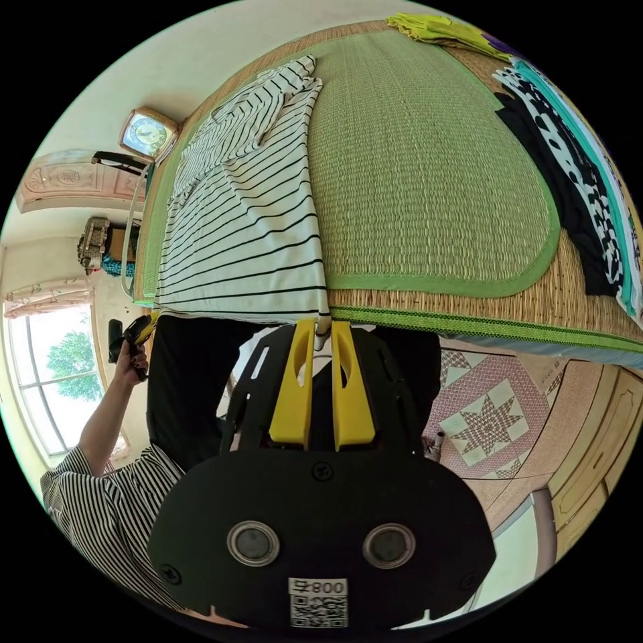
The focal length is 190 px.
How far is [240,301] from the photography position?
0.228 meters

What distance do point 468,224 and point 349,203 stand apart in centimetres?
10.5

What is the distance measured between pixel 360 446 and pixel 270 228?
215mm

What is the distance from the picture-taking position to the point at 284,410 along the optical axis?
6.6 cm

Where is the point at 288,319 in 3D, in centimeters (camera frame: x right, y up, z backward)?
(-3.8, 0.5, -19.9)

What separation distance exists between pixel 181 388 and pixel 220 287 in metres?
0.269

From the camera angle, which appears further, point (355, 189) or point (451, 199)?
point (355, 189)

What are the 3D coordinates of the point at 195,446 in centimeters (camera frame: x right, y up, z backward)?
(-25.6, -24.4, -27.7)

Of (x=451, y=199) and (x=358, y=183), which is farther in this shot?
(x=358, y=183)

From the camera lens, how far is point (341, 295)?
165 mm

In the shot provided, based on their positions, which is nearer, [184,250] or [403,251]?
[403,251]

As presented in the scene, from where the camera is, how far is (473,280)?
0.110m

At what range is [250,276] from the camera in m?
0.216

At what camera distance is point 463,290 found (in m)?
0.115

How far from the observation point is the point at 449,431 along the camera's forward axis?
563 millimetres

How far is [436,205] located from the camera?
0.116 meters

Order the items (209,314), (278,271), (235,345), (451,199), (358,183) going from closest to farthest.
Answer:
(451,199) < (358,183) < (278,271) < (209,314) < (235,345)

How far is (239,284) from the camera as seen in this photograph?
0.228 m

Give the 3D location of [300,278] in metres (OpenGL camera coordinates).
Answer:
(-0.022, 0.045, -0.175)

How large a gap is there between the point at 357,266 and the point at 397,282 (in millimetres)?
37

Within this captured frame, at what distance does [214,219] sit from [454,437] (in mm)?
991

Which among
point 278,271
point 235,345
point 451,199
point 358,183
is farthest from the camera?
point 235,345

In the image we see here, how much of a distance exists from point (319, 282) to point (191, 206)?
0.415 m
